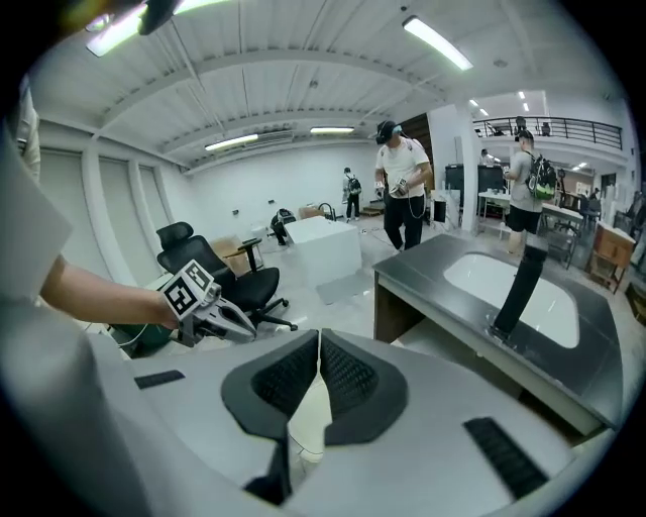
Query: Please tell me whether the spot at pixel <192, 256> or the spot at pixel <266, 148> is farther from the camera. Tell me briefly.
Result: The more distant is the spot at pixel <266, 148>.
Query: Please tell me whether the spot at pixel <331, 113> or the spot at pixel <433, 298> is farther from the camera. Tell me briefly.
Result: The more distant is the spot at pixel <331, 113>.
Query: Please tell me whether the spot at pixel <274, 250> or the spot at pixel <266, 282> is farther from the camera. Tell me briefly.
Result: The more distant is the spot at pixel <274, 250>.
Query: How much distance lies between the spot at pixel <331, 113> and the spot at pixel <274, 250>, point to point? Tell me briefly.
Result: Approximately 11.4 feet.
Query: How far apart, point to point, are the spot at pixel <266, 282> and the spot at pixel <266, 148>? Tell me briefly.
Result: roughly 13.6 feet
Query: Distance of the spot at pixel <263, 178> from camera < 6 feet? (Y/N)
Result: N
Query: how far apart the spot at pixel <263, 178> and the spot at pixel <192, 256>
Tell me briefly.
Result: Best guess: 12.7 feet.
